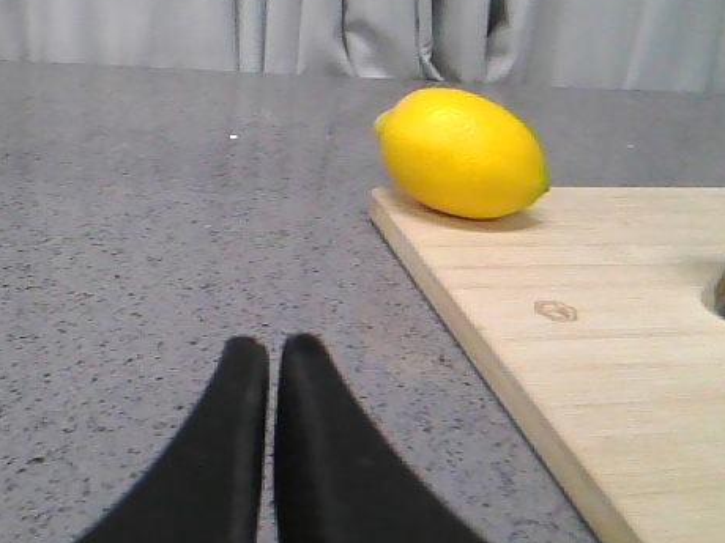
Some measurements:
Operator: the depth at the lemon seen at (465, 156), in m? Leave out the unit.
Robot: 0.378
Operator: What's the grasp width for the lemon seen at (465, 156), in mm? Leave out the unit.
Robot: 67
